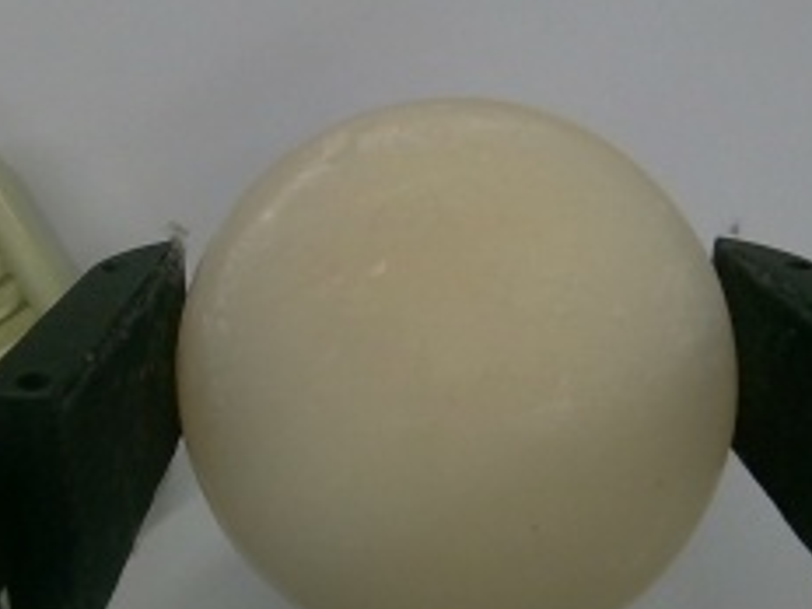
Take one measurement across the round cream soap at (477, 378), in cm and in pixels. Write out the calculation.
True span ≈ 6.2 cm
Opposite edges: (180, 378), (733, 378)
Span in pixels = 733 - 180 = 553 px
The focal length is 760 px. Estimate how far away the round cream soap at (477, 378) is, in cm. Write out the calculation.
Depth = focal length × true span / span in pixels = 760 × 6.2 / 553 = 8.5 cm
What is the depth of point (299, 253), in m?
0.083
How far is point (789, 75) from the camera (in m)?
0.224
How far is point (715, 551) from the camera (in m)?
0.167
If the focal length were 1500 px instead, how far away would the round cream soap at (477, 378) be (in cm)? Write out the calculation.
Depth = focal length × true span / span in pixels = 1500 × 6.2 / 553 = 16.8 cm
